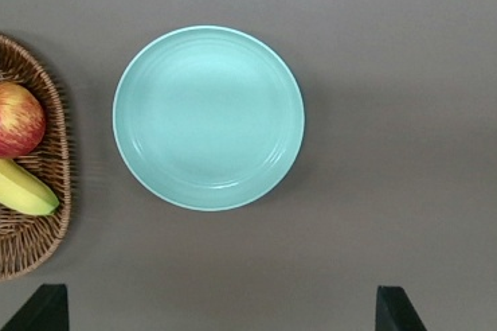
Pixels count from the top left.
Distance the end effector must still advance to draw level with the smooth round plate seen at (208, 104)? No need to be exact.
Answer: 0.40 m from the fingertips.
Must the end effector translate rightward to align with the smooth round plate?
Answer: No
